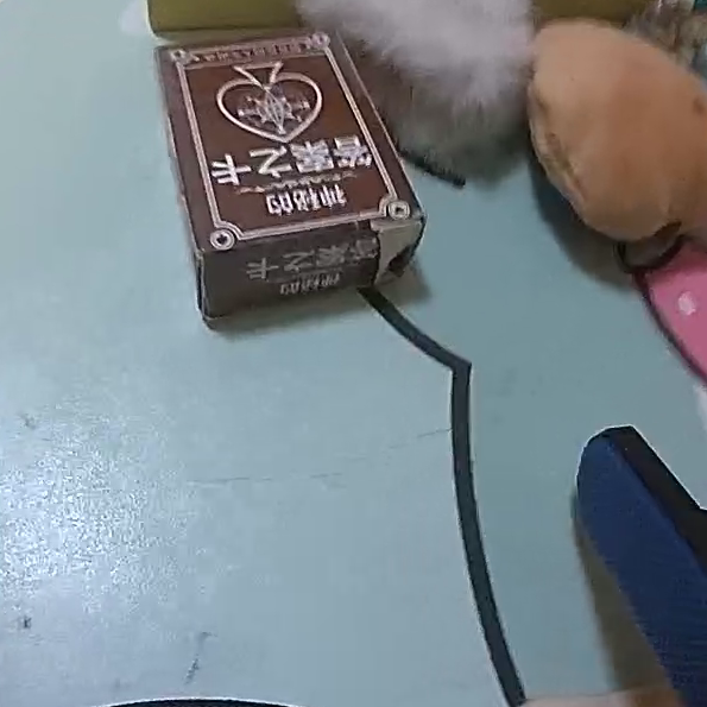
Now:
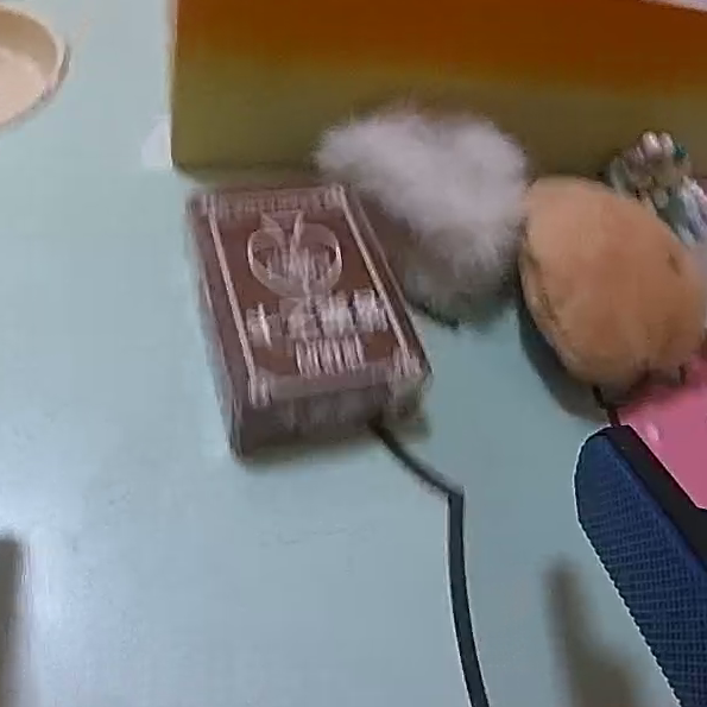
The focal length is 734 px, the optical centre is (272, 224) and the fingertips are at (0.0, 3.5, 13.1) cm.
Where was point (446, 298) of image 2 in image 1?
[447, 152]
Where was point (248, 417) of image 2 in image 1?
[213, 266]
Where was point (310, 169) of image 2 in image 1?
[294, 22]
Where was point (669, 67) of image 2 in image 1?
out of view
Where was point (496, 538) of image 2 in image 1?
[506, 421]
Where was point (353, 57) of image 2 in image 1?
out of view
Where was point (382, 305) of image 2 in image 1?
[367, 151]
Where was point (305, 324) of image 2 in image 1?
[279, 170]
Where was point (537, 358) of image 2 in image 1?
[552, 216]
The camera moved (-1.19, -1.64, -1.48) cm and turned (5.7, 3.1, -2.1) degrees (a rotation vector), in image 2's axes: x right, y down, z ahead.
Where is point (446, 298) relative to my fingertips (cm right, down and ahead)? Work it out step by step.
In image 1: (447, 152)
Lens distortion: small
With the camera's turn undone = (447, 152) rotated by (-5.7, -3.1, 2.1) degrees = (406, 231)
Shift in y = 231 − 298 = -67 px
Pixels from centre = 231 − 224 = 7 px
Depth = (focal length × move down − pixels from centre × move ahead) / shift = (734 × (-1.64) − 7 × (-1.48)) / (-67) = (-1203.76 − (-10.36)) / (-67) = -1193.4 / (-67) = 17.8 cm
Right of the camera = (x − centre x) × depth / focal length = (446 − 272) × 17.8 / 734 = 4.2 cm
Down from the camera = (y − centre y) × depth / focal length = (298 − 224) × 17.8 / 734 = 1.8 cm
From the fingertips = (right, down, depth) − fingertips = (4.2, 1.8, 17.8) − (0.0, 3.5, 13.1) = (4.2, -1.7, 4.7) cm
If I closed now, would that point be between the fingertips? no
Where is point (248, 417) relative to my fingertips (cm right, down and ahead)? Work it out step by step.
In image 1: (213, 266)
Lens distortion: small
With the camera's turn undone = (213, 266) rotated by (-5.7, -3.1, 2.1) degrees = (169, 337)
Shift in y = 337 − 417 = -80 px
Pixels from centre = 337 − 224 = 113 px
Depth = (focal length × move down − pixels from centre × move ahead) / shift = (734 × (-1.64) − 113 × (-1.48)) / (-80) = (-1203.76 − (-167.24)) / (-80) = -1036.52 / (-80) = 13.0 cm
Right of the camera = (x − centre x) × depth / focal length = (248 − 272) × 13.0 / 734 = -0.4 cm
Down from the camera = (y − centre y) × depth / focal length = (417 − 224) × 13.0 / 734 = 3.4 cm
From the fingertips = (right, down, depth) − fingertips = (-0.4, 3.4, 13.0) − (0.0, 3.5, 13.1) = (-0.4, -0.1, -0.1) cm
If I closed now, would that point be between the fingertips? yes
